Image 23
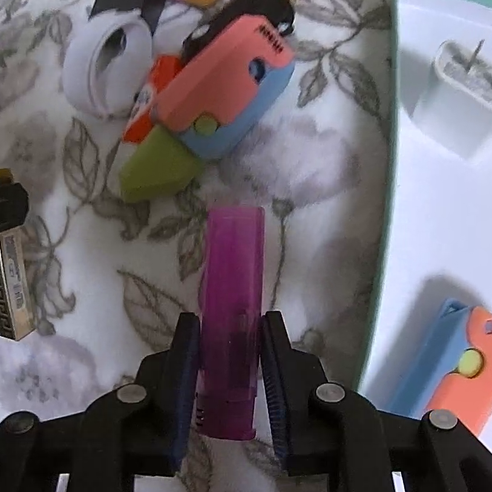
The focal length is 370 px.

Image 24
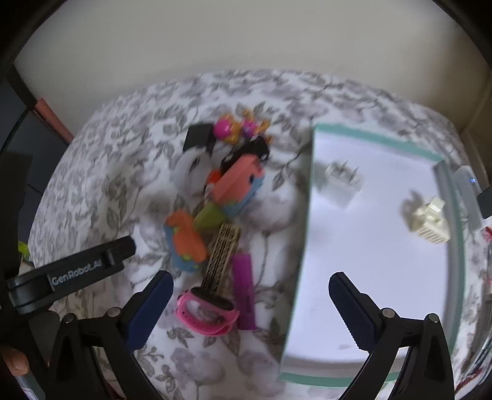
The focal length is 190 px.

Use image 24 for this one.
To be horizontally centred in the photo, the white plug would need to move left.
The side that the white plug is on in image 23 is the right.
